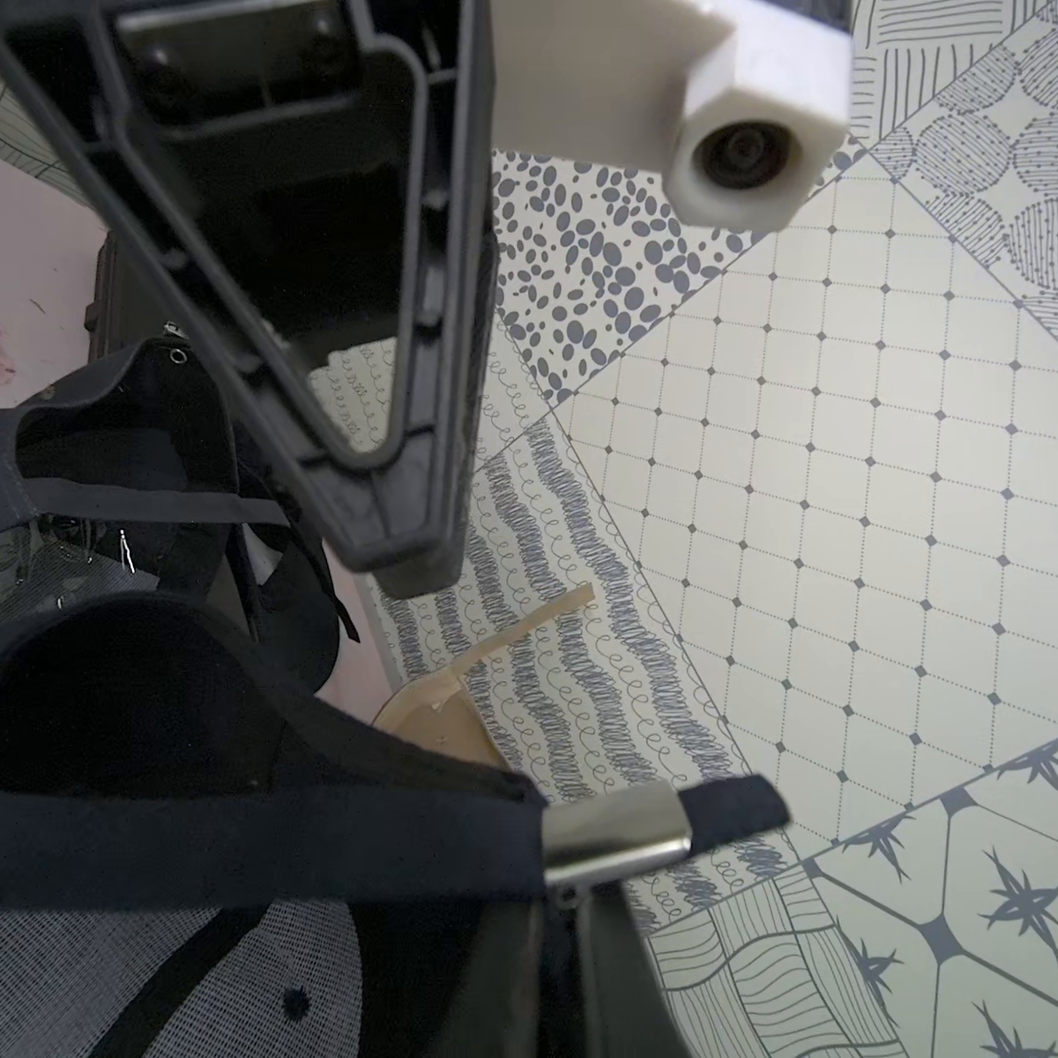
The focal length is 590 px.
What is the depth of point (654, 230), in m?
0.572
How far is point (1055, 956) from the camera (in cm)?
36.9
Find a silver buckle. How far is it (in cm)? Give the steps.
Position in the image: (616, 835)
Edges: (543, 852), (688, 818)
Size in pixels = √((688 − 543)² + (852 − 818)²) = 149 px
Real size ≈ 1.9 cm
Depth = focal length × real size ÷ size in pixels = 590 × 1.9 ÷ 149 = 7.5 cm
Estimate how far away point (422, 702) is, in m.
0.464
